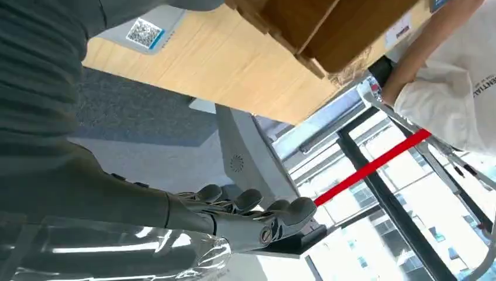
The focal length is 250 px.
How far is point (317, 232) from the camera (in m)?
1.130
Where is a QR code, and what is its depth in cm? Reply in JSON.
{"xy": [143, 34], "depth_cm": 21.0}
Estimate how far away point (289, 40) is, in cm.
17.6
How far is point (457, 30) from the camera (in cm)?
66.5
